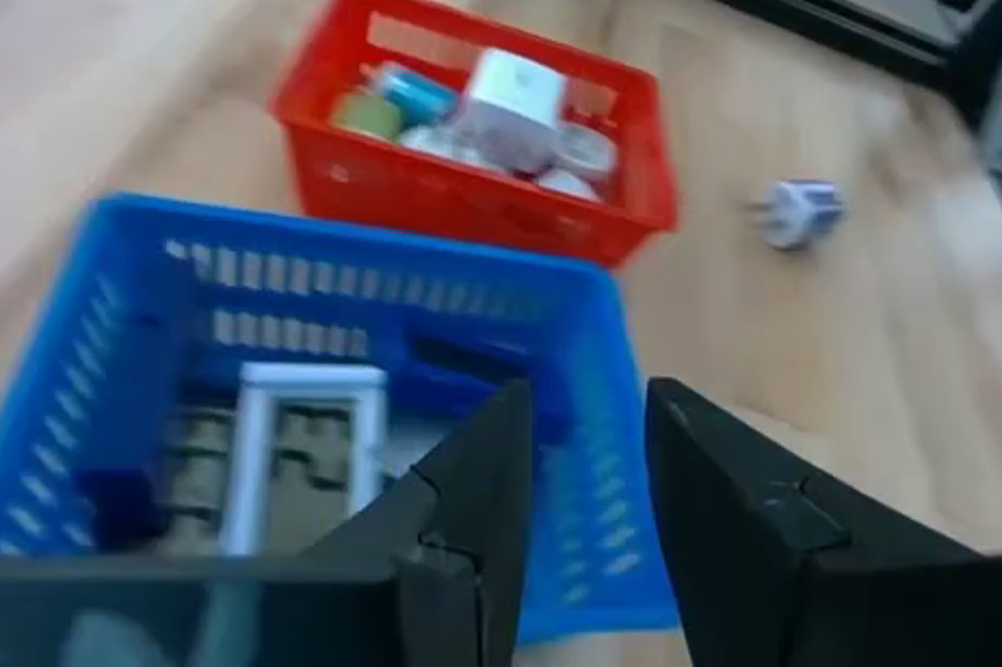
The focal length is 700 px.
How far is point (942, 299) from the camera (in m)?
0.393
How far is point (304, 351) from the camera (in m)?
0.231
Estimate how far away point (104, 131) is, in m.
0.282
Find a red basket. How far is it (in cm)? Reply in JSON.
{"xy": [371, 182], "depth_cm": 25.6}
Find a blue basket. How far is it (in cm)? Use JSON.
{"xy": [273, 289], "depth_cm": 21.4}
